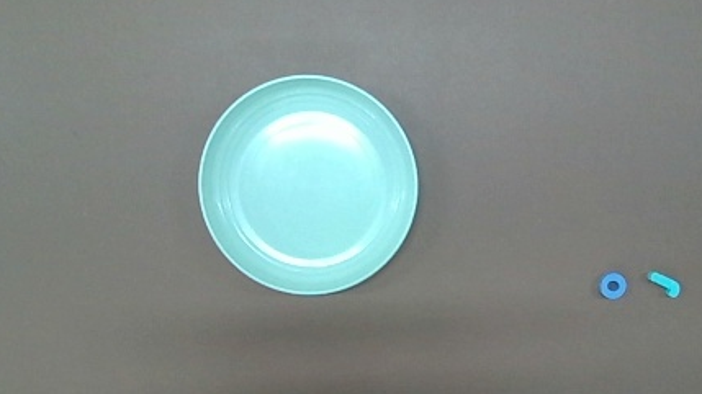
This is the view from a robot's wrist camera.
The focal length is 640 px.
How far away does the green plate at (310, 165) sit from the point where this was shot?
Options: 15.2 inches | 23.1 inches
23.1 inches
Planning a pinch grasp: is the green plate at (310, 165) narrower than the 20 inches finger gap?
Options: Yes | No
Yes
